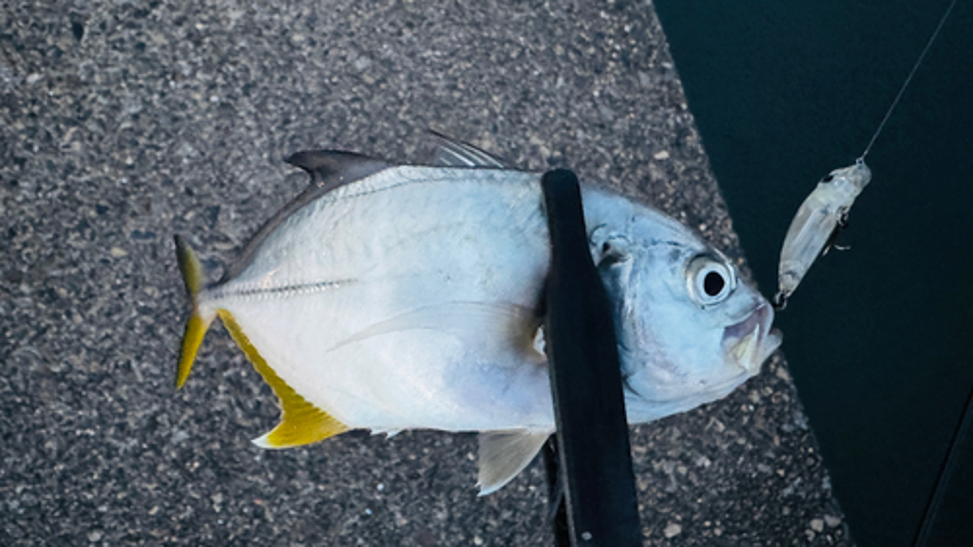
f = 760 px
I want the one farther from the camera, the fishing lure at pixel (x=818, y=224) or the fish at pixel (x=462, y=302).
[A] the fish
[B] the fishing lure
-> [B]
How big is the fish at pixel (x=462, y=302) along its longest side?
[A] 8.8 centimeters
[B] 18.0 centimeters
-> [B]
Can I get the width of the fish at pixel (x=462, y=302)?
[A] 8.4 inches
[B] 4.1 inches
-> [B]
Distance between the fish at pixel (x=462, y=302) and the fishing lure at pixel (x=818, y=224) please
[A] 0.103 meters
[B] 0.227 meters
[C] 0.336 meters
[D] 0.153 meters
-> [D]
